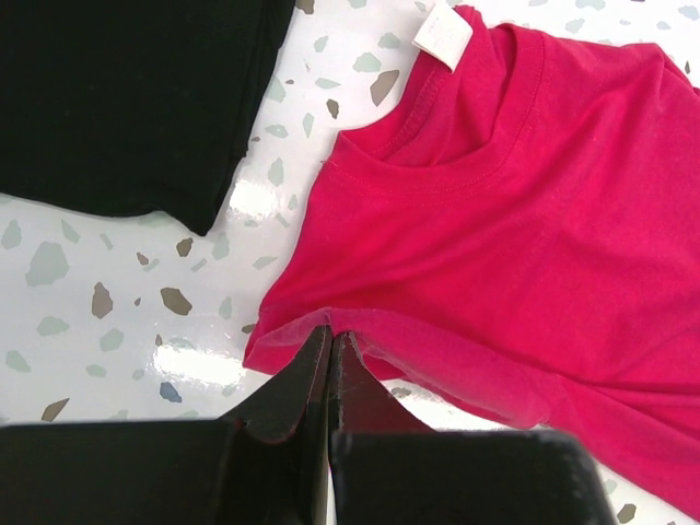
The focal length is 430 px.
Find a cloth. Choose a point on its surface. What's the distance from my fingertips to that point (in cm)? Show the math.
Where the fingertips would meet: at (333, 336), depth ≈ 14.8 cm
Cloth: at (501, 237), depth ≈ 27.2 cm
Forward = object depth - fingertip depth = 27.2 - 14.8 = 12.4 cm
Right of the fingertips ≈ 10.0 cm
Down from the fingertips ≈ -4.2 cm
Distance = sqrt(forward^2 + right^2 + down^2) = sqrt(12.4^2 + 10.0^2 + (-4.2)^2) = 16.5 cm
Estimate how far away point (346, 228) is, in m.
0.259
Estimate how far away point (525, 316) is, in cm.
28.2
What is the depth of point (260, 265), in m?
0.264
